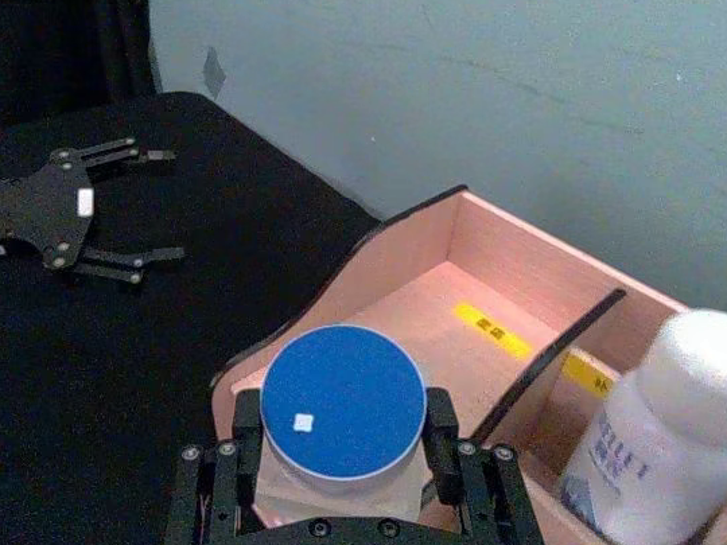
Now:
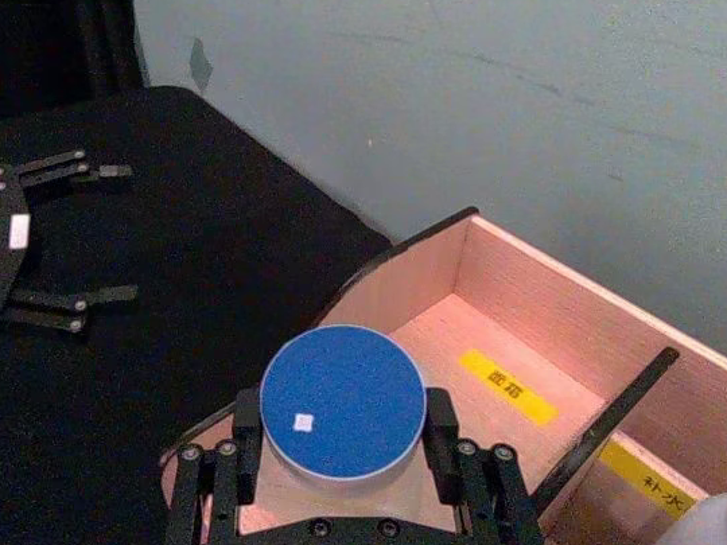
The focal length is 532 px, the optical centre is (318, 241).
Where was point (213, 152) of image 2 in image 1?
[228, 151]
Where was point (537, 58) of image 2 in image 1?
[516, 63]
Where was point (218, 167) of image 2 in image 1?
[233, 164]
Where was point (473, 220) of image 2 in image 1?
[463, 195]
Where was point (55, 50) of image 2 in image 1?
[76, 58]
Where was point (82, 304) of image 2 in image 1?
[139, 262]
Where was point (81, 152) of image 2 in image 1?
[131, 139]
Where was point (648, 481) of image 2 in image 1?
[597, 382]
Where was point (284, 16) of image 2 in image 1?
[295, 27]
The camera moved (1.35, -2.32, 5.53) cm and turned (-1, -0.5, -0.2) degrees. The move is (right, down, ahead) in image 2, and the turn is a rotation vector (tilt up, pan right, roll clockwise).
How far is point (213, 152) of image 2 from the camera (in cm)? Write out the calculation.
Same point in image 1: (228, 151)
Lens distortion: small
Without the rotation = (228, 151) rotated by (1, 0.5, 0.2) degrees = (233, 141)
Disparity in x = 233 - 213 = 20 px
Pixels from centre = 233 - 318 = -85 px
Depth = (focal length * move right - pixels from centre * move ahead) / disparity = (532 * 1.35 - (-85) * 5.53) / 20 = (718.2 - (-470.05)) / 20 = 1188.25 / 20 = 59.4 cm
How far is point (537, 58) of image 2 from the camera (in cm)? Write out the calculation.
Same point in image 1: (516, 63)
Lens distortion: small
Without the rotation = (516, 63) rotated by (1, 0.5, 0.2) degrees = (523, 53)
Disparity in x = 523 - 537 = -14 px
Pixels from centre = 523 - 318 = 205 px
Depth = (focal length * move right - pixels from centre * move ahead) / disparity = (532 * 1.35 - 205 * 5.53) / (-14) = (718.2 - 1133.65) / (-14) = -415.45 / (-14) = 29.7 cm
